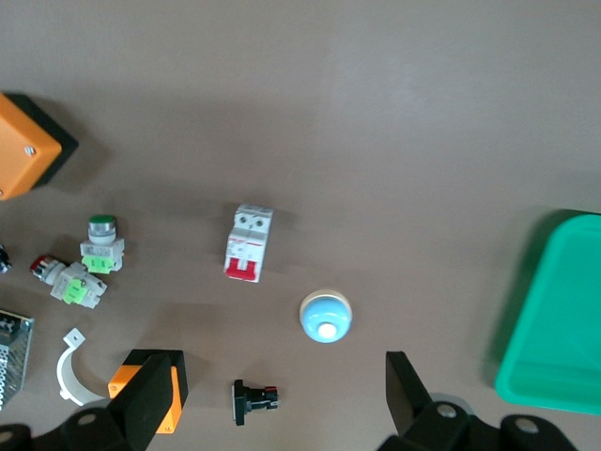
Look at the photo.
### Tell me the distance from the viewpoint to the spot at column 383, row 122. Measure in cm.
around 38.8 centimeters

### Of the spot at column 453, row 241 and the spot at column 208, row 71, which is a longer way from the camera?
the spot at column 453, row 241

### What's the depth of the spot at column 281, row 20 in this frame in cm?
around 35.7 centimeters

